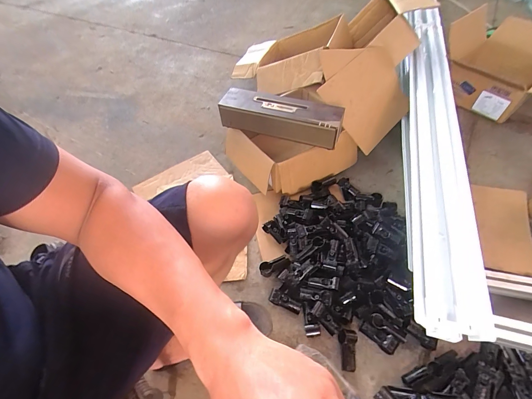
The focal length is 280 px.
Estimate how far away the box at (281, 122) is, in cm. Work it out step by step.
Endpoints: (218, 103), (341, 129)
Physical span ~ 38.7 cm
Span in the image = sqrt((341 - 218)**2 + (129 - 103)**2) = 126 px
Distance from the camera = focal length * physical span / span in the image = 280 * 38.7 / 126 = 86.0 cm
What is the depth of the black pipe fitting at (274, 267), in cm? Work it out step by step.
Endpoints: (259, 271), (290, 261)
Physical span ~ 8.6 cm
Span in the image = sqrt((290 - 259)**2 + (271 - 261)**2) = 33 px
Distance from the camera = focal length * physical span / span in the image = 280 * 8.6 / 33 = 73.0 cm
